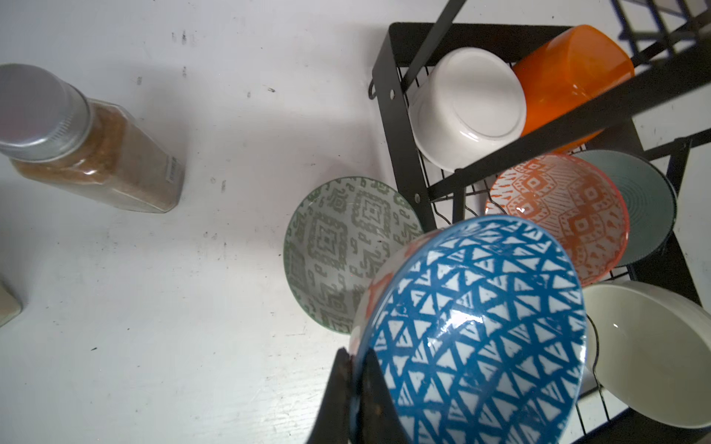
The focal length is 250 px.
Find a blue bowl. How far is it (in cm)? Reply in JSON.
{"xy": [475, 335], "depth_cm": 14.4}
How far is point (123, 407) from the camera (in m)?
0.20
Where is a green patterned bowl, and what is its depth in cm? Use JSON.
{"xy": [354, 221], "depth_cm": 24.8}
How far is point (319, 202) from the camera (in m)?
0.22
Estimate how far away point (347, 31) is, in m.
0.30
